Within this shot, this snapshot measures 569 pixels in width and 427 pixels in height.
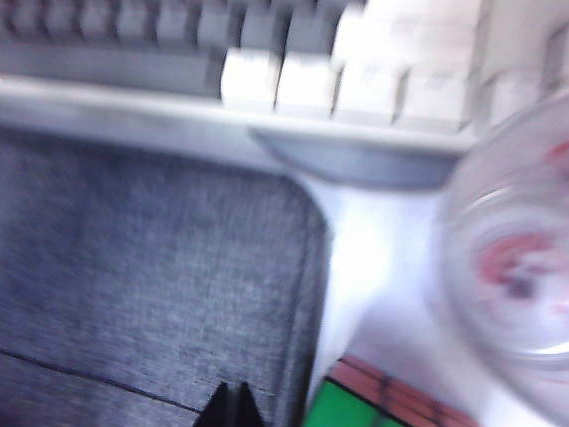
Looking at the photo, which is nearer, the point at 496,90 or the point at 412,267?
the point at 496,90

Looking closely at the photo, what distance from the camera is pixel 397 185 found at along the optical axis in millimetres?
187

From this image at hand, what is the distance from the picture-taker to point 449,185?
18.3cm

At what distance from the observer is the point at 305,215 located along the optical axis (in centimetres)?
18.1

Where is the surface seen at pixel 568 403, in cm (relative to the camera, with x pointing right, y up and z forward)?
(10.3, -6.9, 16.6)

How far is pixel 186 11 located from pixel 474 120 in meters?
0.118

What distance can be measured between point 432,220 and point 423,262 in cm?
1.8

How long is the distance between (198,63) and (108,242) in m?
0.085

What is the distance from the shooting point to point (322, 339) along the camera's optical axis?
19.1 cm

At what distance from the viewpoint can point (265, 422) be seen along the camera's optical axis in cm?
17.0

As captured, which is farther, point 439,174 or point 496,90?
point 439,174

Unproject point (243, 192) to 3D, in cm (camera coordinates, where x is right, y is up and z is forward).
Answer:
(-1.7, 0.9, 18.6)

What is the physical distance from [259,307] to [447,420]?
8.0 cm

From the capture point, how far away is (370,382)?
17.4 cm

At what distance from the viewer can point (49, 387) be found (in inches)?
7.46

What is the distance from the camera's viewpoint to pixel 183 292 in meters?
0.183

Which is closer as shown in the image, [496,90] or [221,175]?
[496,90]

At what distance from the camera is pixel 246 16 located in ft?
0.580

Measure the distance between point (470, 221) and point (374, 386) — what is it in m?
0.075

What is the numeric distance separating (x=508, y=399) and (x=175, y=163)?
0.160 m

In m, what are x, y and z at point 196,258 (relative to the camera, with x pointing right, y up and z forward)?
(-0.036, -0.018, 0.185)
